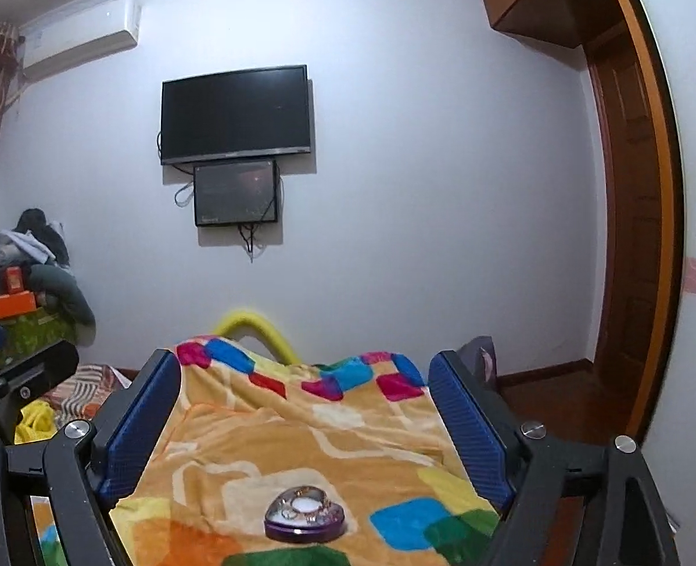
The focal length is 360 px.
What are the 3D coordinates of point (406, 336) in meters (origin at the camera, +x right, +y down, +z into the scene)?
(0.297, 0.267, 1.786)

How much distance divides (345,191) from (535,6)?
1.434 metres

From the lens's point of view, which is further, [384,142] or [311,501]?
[384,142]

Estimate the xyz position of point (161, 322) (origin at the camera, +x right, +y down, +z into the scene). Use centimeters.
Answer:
(-95.3, 21.7, 166.5)

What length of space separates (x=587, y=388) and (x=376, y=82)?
206.2cm

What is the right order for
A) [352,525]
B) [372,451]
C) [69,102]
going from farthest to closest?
[69,102] > [372,451] > [352,525]

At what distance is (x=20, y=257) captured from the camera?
1.228 metres

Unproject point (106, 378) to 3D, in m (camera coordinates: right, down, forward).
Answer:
(-0.850, 0.361, 1.041)

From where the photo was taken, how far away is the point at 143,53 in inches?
55.48

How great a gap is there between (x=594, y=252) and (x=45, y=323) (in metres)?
3.084

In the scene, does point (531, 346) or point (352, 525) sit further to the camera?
point (531, 346)

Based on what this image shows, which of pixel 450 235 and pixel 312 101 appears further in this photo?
pixel 450 235

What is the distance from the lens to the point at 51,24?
1.234 meters

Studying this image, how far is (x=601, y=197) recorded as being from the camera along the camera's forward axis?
172.5 cm

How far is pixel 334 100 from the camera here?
61.33 inches

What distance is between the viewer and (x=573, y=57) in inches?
63.32

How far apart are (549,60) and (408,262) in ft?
5.047

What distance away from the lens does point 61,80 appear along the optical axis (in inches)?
53.74

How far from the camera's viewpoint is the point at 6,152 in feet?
4.545

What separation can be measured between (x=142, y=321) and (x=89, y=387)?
0.705 meters

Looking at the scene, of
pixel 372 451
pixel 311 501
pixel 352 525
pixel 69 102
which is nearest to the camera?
pixel 352 525

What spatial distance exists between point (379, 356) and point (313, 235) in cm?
80.3

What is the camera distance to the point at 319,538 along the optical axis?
1.186 feet
